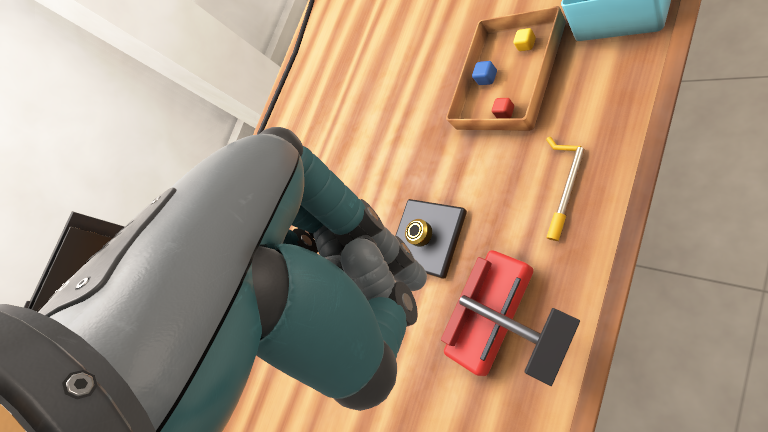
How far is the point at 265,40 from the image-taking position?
2.901 meters

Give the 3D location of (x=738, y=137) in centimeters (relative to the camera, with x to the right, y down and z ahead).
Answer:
(98.6, -21.8, 115.7)

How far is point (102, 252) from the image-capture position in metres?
0.091

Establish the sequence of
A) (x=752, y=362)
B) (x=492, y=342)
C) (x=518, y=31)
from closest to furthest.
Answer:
(x=492, y=342) < (x=518, y=31) < (x=752, y=362)

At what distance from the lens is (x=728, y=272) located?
1.074 meters

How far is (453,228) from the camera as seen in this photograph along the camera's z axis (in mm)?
723

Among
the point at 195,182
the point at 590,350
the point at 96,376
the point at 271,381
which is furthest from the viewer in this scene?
the point at 271,381

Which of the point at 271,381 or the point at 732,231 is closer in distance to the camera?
the point at 271,381

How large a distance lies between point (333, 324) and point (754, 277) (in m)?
1.334

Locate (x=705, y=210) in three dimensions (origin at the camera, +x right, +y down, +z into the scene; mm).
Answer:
(887, -15, 1148)

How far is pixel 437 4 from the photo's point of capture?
0.972 meters

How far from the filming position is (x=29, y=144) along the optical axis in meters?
2.067

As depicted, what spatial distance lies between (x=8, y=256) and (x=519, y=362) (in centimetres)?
253.6

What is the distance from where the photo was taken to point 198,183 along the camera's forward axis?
0.105 metres

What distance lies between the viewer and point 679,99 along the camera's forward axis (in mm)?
1281

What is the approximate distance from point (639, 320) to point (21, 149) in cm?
272.0

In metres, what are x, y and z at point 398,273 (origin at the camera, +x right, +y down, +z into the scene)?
(0.006, 0.025, 0.183)

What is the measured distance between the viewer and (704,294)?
1.089 metres

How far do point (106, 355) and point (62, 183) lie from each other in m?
2.690

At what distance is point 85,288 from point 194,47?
7.805ft

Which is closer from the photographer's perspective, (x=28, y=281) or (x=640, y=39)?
(x=640, y=39)

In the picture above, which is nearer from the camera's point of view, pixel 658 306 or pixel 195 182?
pixel 195 182

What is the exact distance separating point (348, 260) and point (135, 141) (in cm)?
270.5
